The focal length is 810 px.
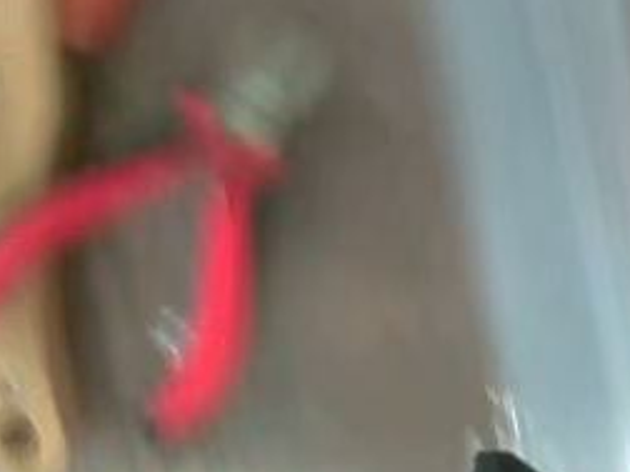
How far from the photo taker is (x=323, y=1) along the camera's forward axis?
0.202 metres

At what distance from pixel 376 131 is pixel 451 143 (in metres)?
0.019

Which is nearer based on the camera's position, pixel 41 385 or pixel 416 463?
pixel 41 385

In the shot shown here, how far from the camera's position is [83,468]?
22.7 cm

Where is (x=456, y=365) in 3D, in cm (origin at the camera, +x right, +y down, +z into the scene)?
(3.6, 3.4, 22.2)

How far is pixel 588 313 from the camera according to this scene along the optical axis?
8.63 inches

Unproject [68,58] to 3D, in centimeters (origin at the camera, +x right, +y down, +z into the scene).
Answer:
(-6.1, -4.4, 19.2)

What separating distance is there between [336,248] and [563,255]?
58mm

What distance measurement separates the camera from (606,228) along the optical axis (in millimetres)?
215

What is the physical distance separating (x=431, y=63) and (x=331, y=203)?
0.142 feet

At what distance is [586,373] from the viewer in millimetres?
222

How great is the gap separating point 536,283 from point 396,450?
2.30 inches

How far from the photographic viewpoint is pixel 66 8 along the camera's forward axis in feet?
0.609

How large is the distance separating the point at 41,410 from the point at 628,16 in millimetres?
175

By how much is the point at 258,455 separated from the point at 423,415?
4.6 centimetres

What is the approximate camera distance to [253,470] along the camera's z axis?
0.745 ft

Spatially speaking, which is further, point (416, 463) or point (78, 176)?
point (416, 463)

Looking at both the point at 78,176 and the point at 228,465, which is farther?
the point at 228,465

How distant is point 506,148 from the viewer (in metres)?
0.210

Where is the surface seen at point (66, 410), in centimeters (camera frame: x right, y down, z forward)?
(-6.5, 4.6, 20.8)

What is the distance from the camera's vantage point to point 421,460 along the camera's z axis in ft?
0.744
